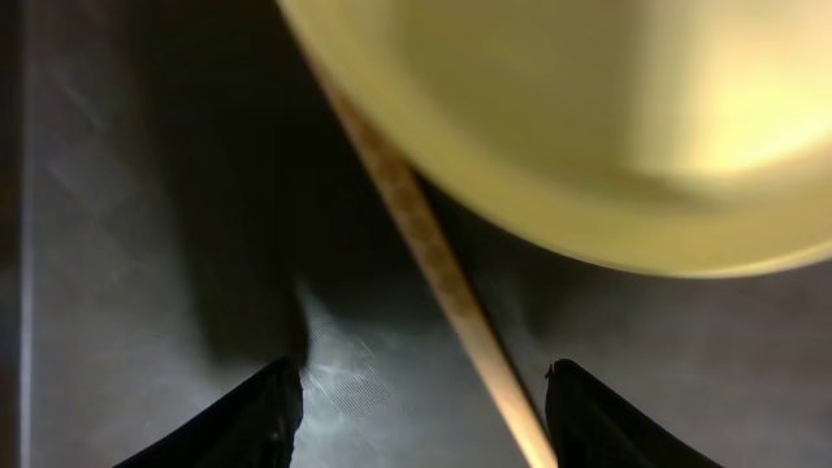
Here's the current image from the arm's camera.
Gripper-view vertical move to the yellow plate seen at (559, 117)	Up
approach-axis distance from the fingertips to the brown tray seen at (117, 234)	0.007 m
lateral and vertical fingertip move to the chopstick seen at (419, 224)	0.001 m to the right, then 0.033 m up
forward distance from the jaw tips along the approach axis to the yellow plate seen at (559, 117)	0.024 m
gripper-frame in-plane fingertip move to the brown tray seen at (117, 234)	0.062 m to the left, then 0.034 m up
